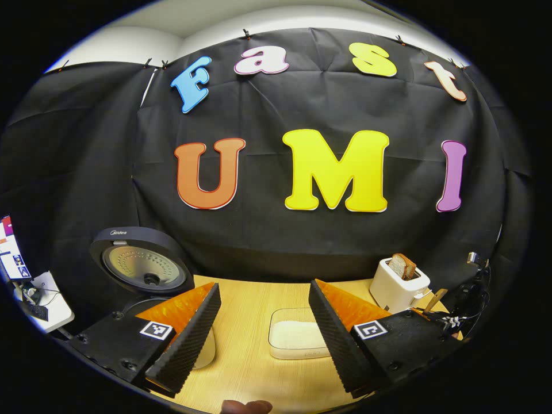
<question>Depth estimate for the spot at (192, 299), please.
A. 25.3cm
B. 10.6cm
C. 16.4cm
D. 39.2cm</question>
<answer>B. 10.6cm</answer>
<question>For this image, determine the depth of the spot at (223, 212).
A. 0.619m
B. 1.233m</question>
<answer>A. 0.619m</answer>
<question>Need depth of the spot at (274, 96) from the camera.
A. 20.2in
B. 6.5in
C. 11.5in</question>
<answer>A. 20.2in</answer>
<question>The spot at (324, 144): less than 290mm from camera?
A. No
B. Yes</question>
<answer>A. No</answer>
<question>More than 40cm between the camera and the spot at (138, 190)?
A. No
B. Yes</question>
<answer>B. Yes</answer>
